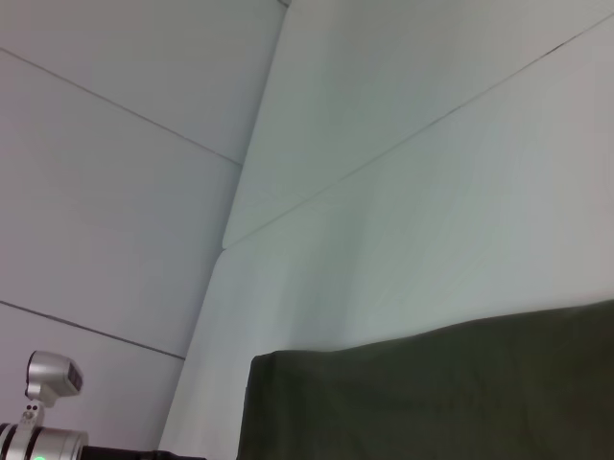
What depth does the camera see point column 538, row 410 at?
0.348 meters
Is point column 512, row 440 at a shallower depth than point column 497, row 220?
Yes
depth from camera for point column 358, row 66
0.848 meters
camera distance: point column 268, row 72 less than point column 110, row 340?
No
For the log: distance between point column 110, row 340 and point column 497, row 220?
0.747 meters
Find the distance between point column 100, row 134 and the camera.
1.069 meters
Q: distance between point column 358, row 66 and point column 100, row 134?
0.509 meters
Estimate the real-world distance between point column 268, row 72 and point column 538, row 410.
1.069 meters
